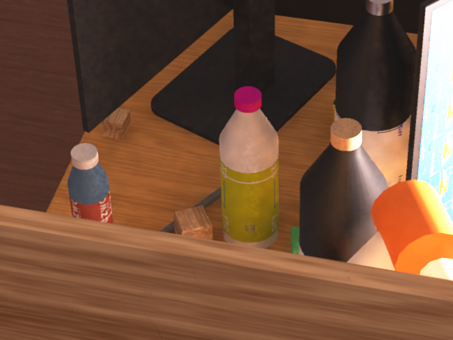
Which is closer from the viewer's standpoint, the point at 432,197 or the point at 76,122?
the point at 432,197

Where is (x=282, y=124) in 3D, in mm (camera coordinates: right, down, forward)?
(71, -59, 1854)

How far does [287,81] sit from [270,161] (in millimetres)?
317

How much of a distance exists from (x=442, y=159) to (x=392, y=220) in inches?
7.29

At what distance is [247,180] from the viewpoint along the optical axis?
162.1 cm

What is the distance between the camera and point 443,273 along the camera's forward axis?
4.390 feet

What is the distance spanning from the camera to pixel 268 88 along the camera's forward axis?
1.902 meters

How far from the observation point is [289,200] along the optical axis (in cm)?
176.1

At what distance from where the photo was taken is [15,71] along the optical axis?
316.6 centimetres

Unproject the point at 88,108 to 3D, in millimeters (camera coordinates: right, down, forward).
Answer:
(-154, -69, 1614)

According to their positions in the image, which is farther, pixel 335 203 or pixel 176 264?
pixel 335 203

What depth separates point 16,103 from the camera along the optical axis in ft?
10.137

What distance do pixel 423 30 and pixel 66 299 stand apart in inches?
17.88

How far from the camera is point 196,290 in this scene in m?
1.068

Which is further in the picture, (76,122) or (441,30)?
(76,122)

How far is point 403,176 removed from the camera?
169.5cm

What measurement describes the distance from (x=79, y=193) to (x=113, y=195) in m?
0.148
